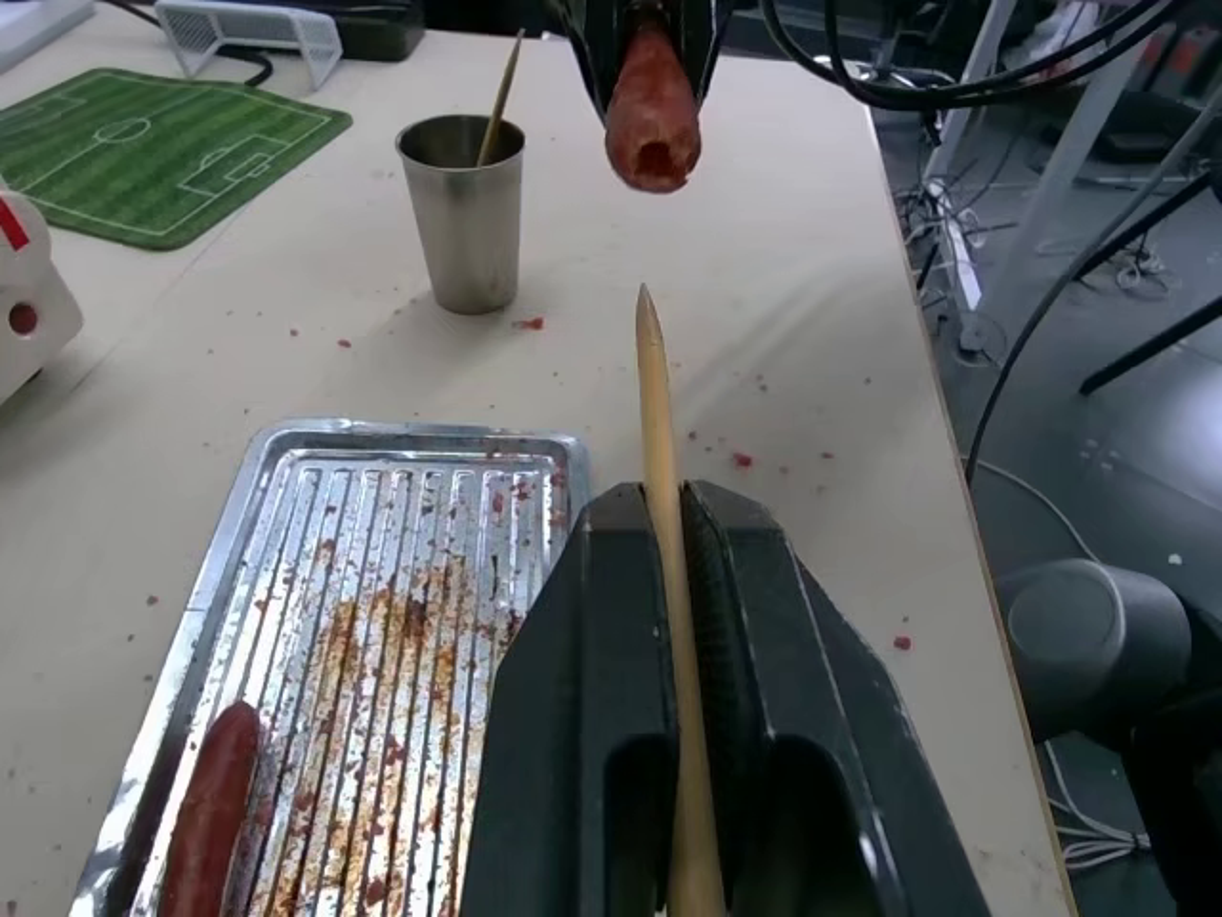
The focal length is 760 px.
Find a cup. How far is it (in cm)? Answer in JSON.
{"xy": [461, 213], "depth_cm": 34.3}
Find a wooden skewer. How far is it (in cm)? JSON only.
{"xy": [653, 409], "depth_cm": 11.1}
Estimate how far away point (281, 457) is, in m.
0.301
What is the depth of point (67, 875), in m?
0.202
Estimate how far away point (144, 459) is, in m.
0.309
